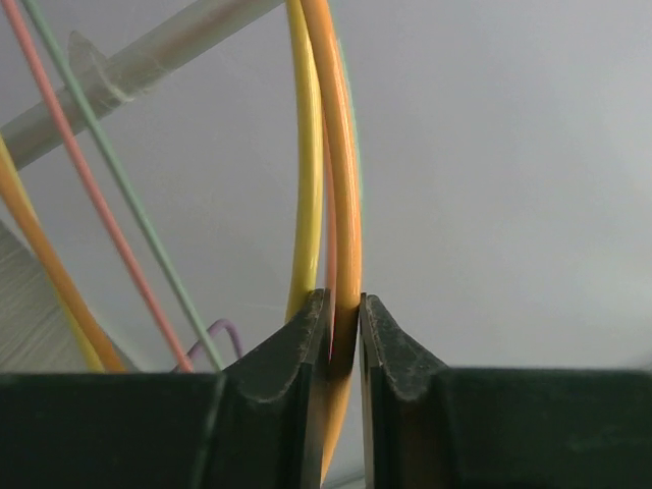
> Please verify whether the lens is less than 40 centimeters from the surface at column 73, row 125.
yep
> Please verify whether the lens is less than 110 centimeters from the surface at column 422, row 341.
yep
> Please verify whether the lens is less than 30 centimeters from the surface at column 589, row 359.
nope
> Please verify whether the lens is less than 100 centimeters from the surface at column 550, row 158.
yep
> Please verify whether the lens is less than 100 centimeters from the surface at column 506, row 107.
yep
> Please verify whether the lens is less than 32 centimeters from the surface at column 469, row 94.
nope
